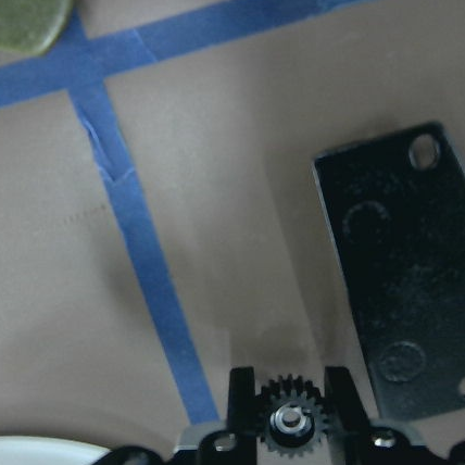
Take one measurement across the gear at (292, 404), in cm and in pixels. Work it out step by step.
True size ≈ 2.2 cm
Endpoints: (292, 376), (292, 456)
Size in pixels = 456 − 376 = 80 px
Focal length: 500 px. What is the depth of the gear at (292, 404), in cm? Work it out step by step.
Distance from the camera = focal length × true size / size in pixels = 500 × 2.2 / 80 = 13.8 cm
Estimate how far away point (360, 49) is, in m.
0.13
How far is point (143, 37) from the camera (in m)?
0.13
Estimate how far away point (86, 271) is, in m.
0.15
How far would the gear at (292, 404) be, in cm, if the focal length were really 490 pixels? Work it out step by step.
Distance from the camera = focal length × true size / size in pixels = 490 × 2.2 / 80 = 13.5 cm
